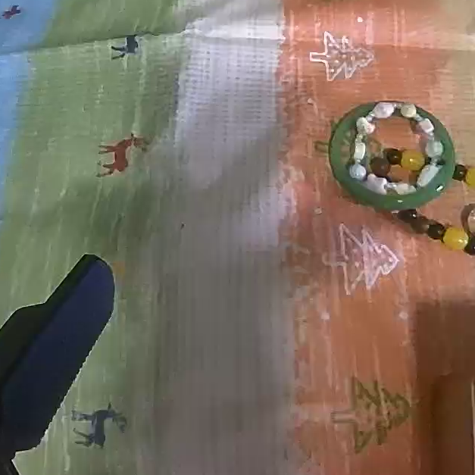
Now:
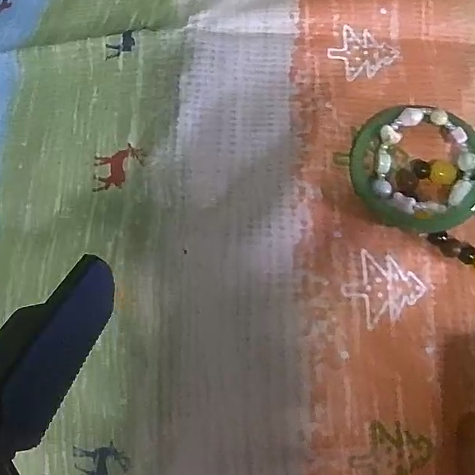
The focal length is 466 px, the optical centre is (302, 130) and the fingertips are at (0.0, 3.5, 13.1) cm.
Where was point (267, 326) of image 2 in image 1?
[256, 291]
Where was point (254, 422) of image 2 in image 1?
[244, 382]
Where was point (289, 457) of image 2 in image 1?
[275, 414]
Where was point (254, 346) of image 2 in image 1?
[245, 310]
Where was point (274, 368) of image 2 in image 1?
[262, 330]
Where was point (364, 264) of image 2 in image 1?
[342, 237]
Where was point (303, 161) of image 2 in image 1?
[287, 148]
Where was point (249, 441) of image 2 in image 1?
[239, 400]
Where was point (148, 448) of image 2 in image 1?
[144, 409]
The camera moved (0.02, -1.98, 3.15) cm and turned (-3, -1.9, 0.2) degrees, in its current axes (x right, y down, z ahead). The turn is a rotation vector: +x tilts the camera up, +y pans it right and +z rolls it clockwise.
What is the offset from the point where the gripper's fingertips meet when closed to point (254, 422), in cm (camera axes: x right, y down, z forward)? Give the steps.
Same point in image 1: (244, 382)
Lens distortion: too large to triangulate
Depth: about 18.0 cm
Right of the camera: about -2.2 cm
Down from the camera: about 13.2 cm
From the fingertips = (right, down, depth) - fingertips = (-2.2, 13.2, 18.0) - (0.0, 3.5, 13.1) = (-2.2, 9.7, 4.9) cm
Between the fingers? no
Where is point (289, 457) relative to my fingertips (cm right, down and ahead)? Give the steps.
Same point in image 1: (275, 414)
Lens distortion: too large to triangulate
Depth: about 17.1 cm
Right of the camera: about -0.6 cm
Down from the camera: about 14.6 cm
From the fingertips = (right, down, depth) - fingertips = (-0.6, 14.6, 17.1) - (0.0, 3.5, 13.1) = (-0.6, 11.1, 4.0) cm
Between the fingers? no
